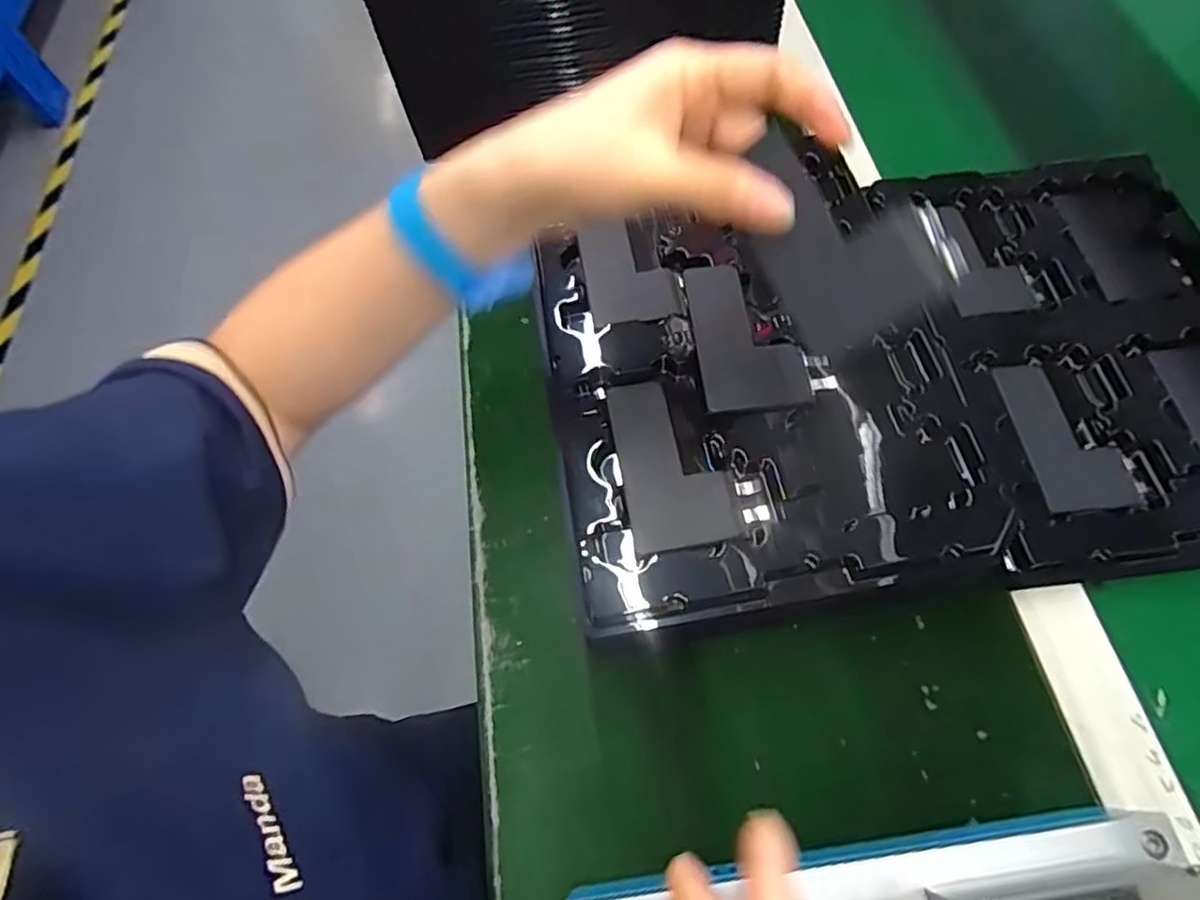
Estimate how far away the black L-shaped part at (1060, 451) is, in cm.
38.7
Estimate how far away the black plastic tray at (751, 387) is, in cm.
36.4
